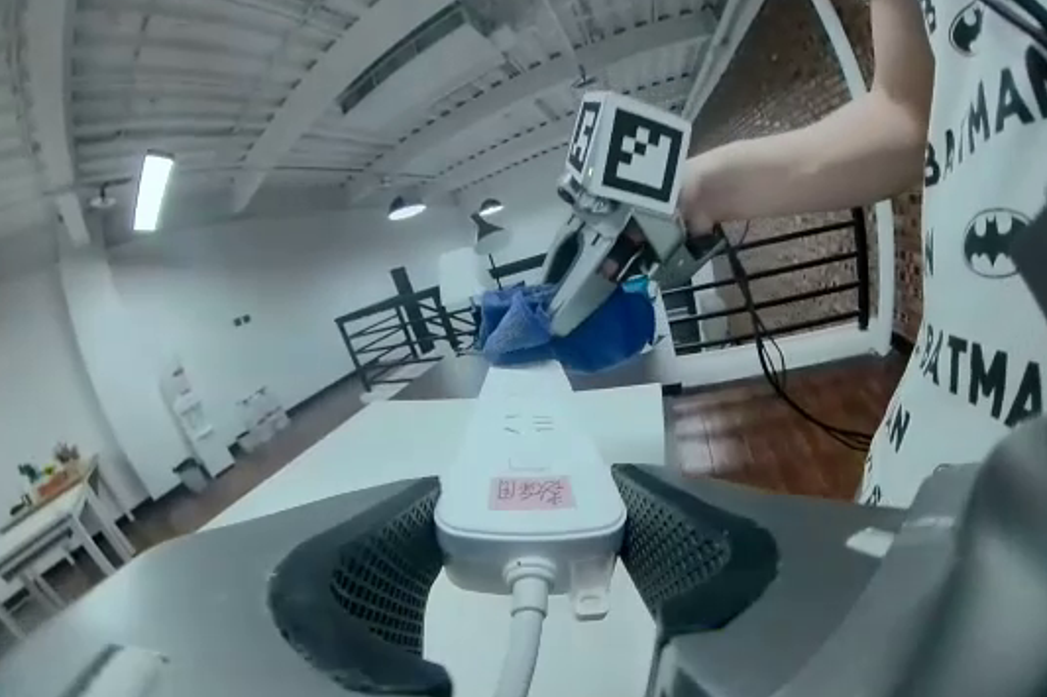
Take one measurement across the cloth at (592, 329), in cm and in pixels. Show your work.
Real size ~ 15.5 cm
Opposite edges: (480, 329), (655, 329)
Size in the image = 655 - 480 = 175 px
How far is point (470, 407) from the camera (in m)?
0.65
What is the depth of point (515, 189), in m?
5.28
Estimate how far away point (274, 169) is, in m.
2.82
